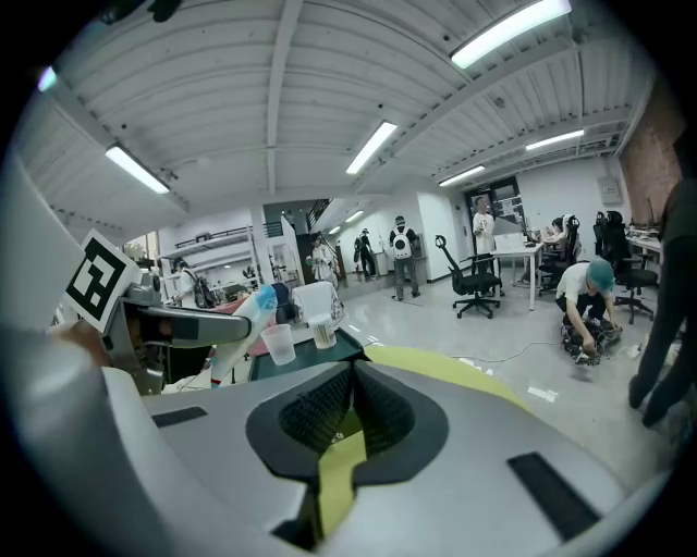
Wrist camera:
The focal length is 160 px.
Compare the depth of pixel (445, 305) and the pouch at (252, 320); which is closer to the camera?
the pouch at (252, 320)
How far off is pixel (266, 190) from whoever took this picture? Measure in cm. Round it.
approximately 325 cm
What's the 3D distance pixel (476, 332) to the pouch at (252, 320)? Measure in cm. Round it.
approximately 213 cm
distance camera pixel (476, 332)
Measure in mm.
approximately 1563 mm
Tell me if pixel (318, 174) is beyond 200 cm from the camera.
yes
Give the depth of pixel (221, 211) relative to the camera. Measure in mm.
approximately 2949 mm
